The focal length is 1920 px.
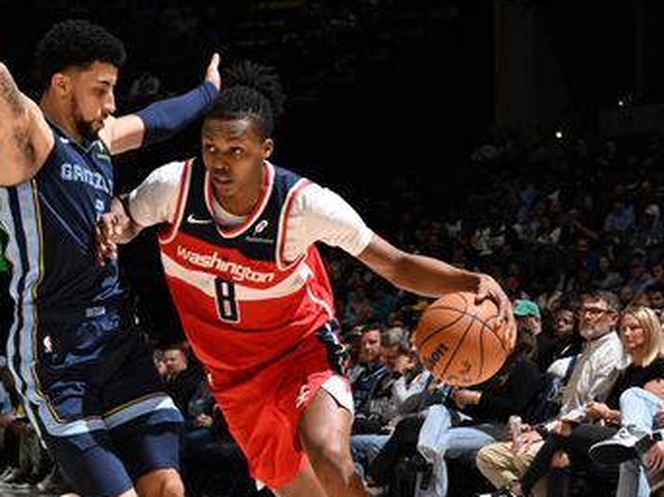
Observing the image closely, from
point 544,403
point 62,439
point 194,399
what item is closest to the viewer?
point 62,439

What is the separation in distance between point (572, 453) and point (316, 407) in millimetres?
3988

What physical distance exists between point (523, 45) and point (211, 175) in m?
20.1

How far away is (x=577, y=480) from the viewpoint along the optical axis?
9.28 metres

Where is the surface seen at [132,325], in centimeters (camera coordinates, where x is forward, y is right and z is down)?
(528, -55, 21)

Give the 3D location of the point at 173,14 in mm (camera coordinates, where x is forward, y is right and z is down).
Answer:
(25387, -2094, -3090)

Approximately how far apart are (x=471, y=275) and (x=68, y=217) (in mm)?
1073

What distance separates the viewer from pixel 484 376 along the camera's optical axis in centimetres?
528

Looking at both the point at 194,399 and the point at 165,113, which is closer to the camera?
the point at 165,113

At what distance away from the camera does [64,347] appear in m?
5.10

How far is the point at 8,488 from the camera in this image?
15362 millimetres

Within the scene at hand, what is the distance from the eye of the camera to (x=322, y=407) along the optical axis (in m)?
5.15

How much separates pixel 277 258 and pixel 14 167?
0.75m

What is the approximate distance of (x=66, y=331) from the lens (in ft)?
16.7

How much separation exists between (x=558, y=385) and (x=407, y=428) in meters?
0.85

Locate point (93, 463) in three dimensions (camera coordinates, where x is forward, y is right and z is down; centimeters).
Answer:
(508, -63, 57)

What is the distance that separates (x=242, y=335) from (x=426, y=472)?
16.2 feet

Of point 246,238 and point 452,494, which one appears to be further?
point 452,494

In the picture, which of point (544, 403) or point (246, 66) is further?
point (544, 403)

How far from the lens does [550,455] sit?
9049 mm

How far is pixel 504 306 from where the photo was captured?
5.04m

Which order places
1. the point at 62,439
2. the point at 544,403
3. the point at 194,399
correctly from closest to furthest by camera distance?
the point at 62,439
the point at 544,403
the point at 194,399

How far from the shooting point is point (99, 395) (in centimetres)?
517
